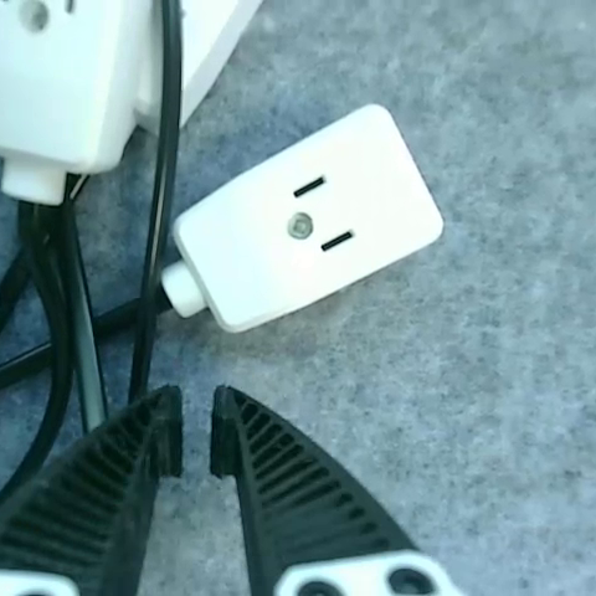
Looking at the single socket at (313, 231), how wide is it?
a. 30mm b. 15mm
a
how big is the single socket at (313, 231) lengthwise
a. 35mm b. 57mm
b
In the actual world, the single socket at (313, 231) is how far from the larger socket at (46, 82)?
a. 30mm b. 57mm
b
